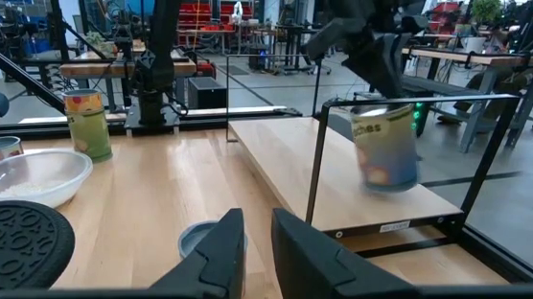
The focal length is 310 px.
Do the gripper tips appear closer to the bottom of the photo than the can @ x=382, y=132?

Yes.

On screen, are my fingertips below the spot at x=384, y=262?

No.

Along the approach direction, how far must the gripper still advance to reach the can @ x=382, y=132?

248mm.

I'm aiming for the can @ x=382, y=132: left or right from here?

Right.

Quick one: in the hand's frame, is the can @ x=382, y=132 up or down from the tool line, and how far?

Down: 24mm.

